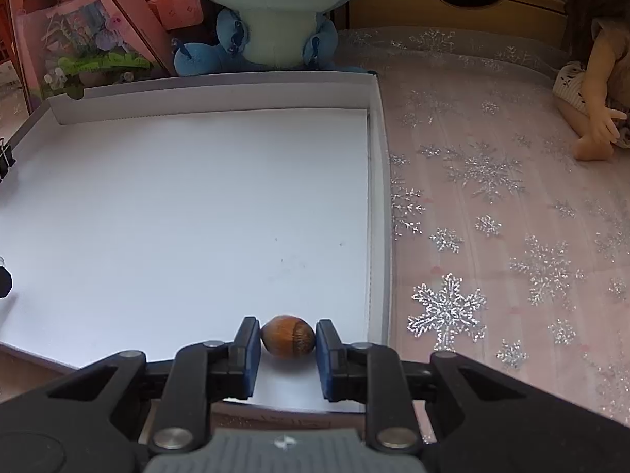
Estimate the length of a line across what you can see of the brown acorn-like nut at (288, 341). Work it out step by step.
True size ≈ 1.7 cm
Edges: (288, 315), (288, 359)
Size in the image = 359 − 315 = 44 px
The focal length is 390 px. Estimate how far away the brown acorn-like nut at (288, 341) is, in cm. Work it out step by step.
Distance from the camera = focal length × true size ÷ size in the image = 390 × 1.7 ÷ 44 = 15.1 cm
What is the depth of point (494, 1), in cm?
28.3
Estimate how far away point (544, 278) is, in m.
0.179
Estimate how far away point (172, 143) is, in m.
0.271
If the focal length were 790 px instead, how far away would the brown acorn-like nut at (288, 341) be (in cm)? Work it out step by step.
Distance from the camera = focal length × true size ÷ size in the image = 790 × 1.7 ÷ 44 = 30.5 cm
